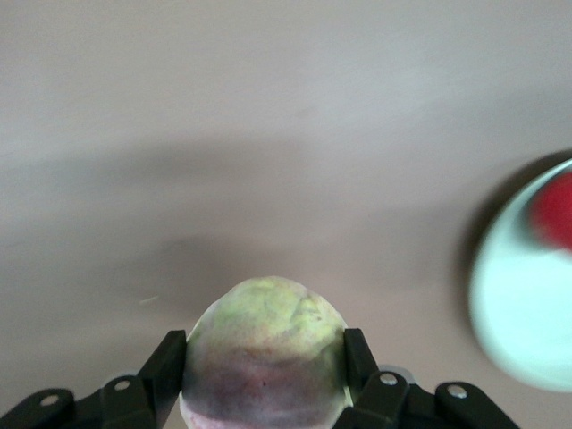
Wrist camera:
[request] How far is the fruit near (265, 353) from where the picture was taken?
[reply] It's 13.1 cm away.
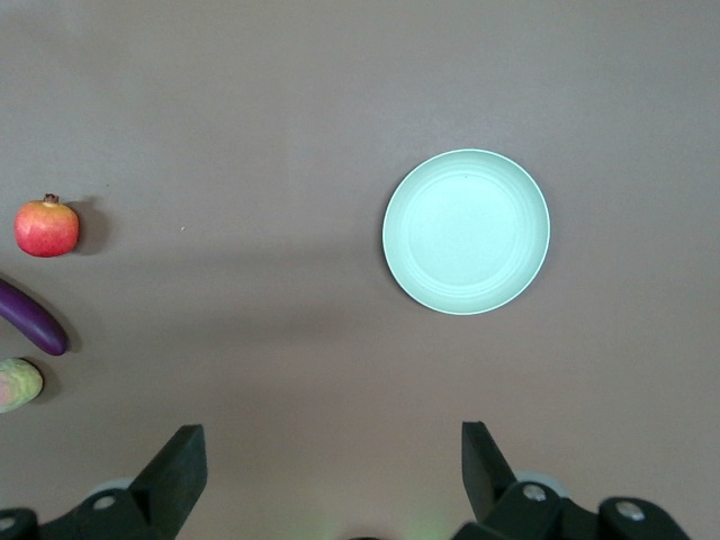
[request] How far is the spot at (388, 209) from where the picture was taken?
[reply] It's 58.7 cm away.
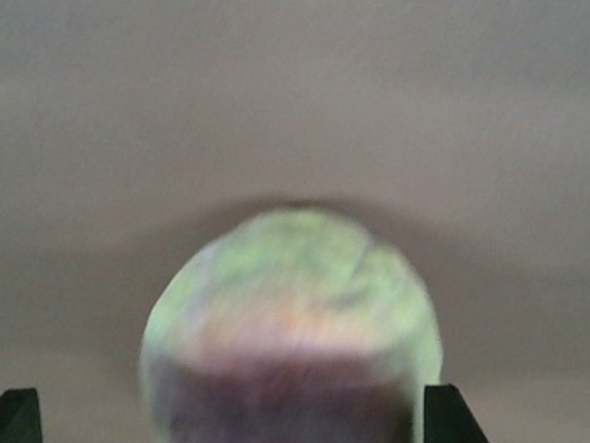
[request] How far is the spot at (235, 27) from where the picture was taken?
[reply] It's 16.1 cm away.
